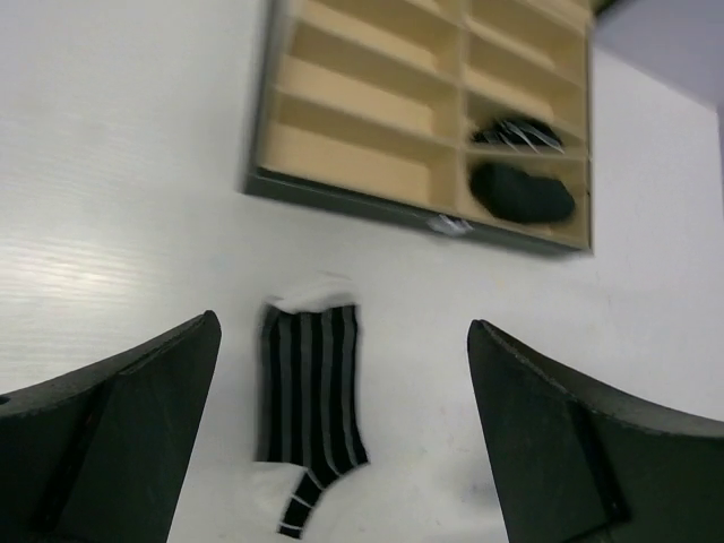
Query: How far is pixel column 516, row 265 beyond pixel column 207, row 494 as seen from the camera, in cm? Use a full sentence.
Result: The depth offset of pixel column 516, row 265 relative to pixel column 207, row 494 is 15.0 cm.
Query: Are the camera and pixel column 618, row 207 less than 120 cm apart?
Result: yes
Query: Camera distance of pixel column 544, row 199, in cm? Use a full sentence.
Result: Measured from the camera, pixel column 544, row 199 is 41.3 cm away.
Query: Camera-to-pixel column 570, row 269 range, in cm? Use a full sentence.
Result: The estimated depth of pixel column 570, row 269 from the camera is 49.0 cm.
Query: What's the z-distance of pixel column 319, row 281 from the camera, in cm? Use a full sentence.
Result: In camera coordinates, pixel column 319, row 281 has a depth of 35.7 cm.
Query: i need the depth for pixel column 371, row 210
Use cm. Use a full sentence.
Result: Seen from the camera, pixel column 371, row 210 lies at a depth of 35.3 cm.
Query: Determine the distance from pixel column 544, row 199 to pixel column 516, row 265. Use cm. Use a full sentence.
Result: The direct distance between pixel column 544, row 199 and pixel column 516, row 265 works out to 7.4 cm.
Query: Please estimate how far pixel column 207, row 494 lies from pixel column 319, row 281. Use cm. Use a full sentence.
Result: The distance from pixel column 207, row 494 to pixel column 319, row 281 is 17.3 cm.
